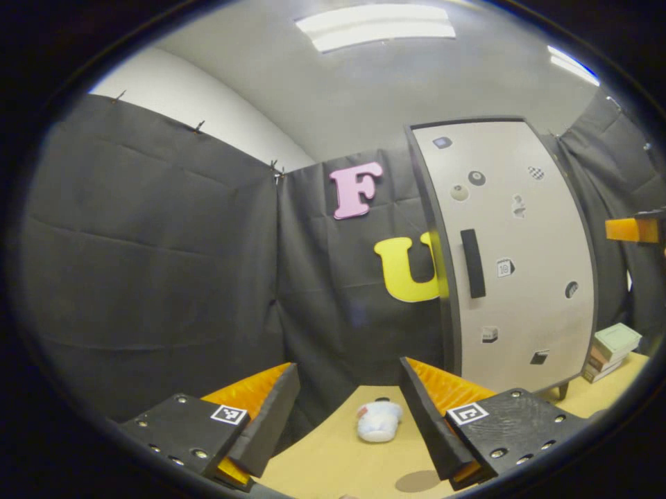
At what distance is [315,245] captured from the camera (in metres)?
1.08

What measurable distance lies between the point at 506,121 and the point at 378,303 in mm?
921

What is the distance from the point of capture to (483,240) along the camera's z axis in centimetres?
38.9

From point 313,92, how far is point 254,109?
0.62m

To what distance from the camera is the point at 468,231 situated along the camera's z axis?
1.268ft

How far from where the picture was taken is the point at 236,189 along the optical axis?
39.16 inches

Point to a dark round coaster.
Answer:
(415, 480)

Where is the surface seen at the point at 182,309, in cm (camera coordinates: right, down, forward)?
(-52.4, 23.0, 61.4)

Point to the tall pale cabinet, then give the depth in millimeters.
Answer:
[516,263], 356 millimeters

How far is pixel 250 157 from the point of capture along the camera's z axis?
1.13m

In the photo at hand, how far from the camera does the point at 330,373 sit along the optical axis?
0.88m

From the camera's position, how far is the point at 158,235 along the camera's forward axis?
598 mm

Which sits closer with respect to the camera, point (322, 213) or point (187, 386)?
point (187, 386)

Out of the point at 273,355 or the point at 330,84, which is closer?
the point at 273,355

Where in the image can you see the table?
(336, 464)

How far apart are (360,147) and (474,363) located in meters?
2.88

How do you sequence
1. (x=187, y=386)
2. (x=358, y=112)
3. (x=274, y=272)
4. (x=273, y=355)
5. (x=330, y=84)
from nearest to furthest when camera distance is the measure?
(x=187, y=386) < (x=273, y=355) < (x=274, y=272) < (x=330, y=84) < (x=358, y=112)

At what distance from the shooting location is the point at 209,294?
0.73 metres

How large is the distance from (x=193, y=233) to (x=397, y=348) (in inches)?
38.37

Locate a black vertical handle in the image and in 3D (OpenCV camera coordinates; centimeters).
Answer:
(472,263), at (27.2, 3.1, 37.1)

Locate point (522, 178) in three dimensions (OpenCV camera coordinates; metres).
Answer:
(0.465, -0.206, 0.374)
